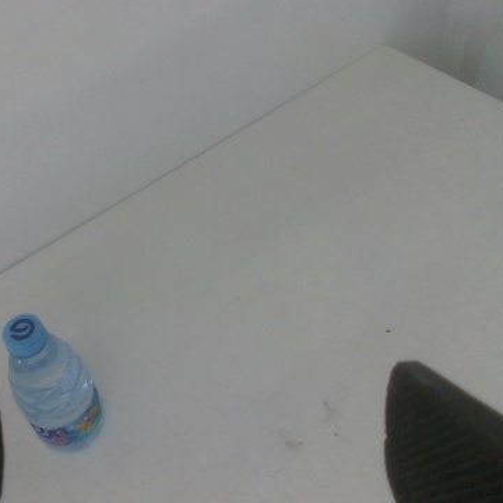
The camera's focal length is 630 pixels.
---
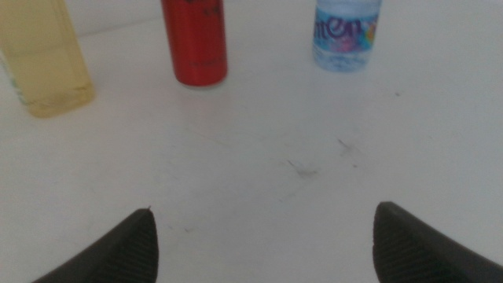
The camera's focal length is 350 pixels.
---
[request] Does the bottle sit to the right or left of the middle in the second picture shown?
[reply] Right
